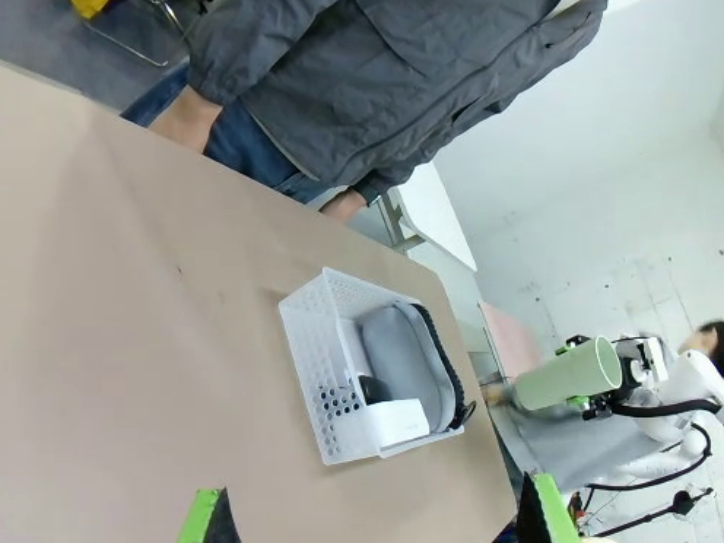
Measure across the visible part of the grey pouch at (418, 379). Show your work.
Real span ≈ 18.5 cm
Edges: (382, 308), (444, 429)
Span in pixels = sqrt((444 - 382)^2 + (429 - 308)^2) = 136 px
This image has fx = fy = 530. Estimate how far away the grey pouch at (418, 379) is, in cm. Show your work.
Distance = focal length * real span / span in pixels = 530 * 18.5 / 136 = 72.1 cm
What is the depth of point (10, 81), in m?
0.367
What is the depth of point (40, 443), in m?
0.301
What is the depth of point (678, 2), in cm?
174.2
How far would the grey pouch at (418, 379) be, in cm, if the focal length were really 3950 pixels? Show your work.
Distance = focal length * real span / span in pixels = 3950 * 18.5 / 136 = 537.3 cm
